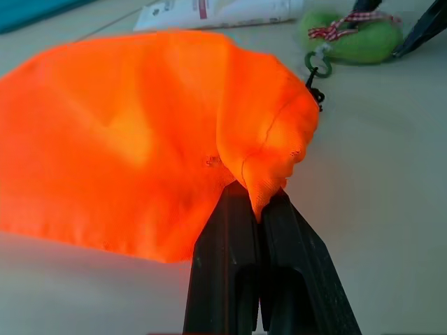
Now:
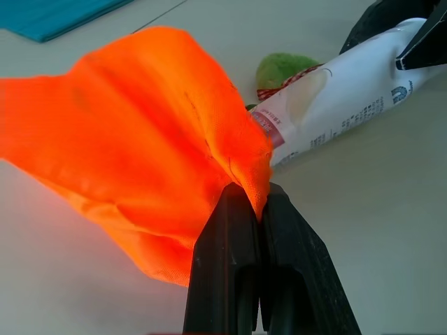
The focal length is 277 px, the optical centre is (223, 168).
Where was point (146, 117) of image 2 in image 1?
moved
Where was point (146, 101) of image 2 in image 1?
moved
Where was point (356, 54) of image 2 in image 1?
moved
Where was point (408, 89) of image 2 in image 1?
moved
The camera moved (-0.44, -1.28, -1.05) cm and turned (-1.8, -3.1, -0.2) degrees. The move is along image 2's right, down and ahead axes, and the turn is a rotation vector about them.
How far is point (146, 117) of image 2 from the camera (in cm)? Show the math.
In image 1: it moved, so can't triangulate
Depth ≈ 12.2 cm
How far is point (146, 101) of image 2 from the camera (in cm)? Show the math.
In image 1: it moved, so can't triangulate
Depth ≈ 12.2 cm
